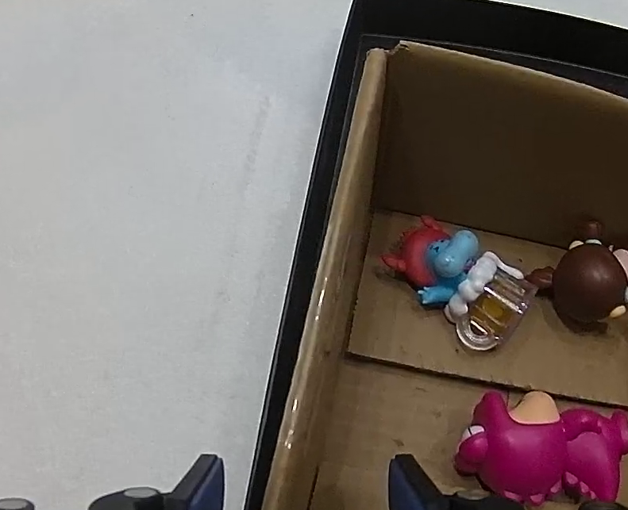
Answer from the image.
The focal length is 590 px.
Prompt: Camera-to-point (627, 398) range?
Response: Roughly 20 centimeters from the viewpoint.

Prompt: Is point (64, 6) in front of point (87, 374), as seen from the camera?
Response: no

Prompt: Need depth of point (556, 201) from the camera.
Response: Depth: 21 centimeters.

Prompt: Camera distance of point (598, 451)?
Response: It's roughly 18 centimeters from the lens.

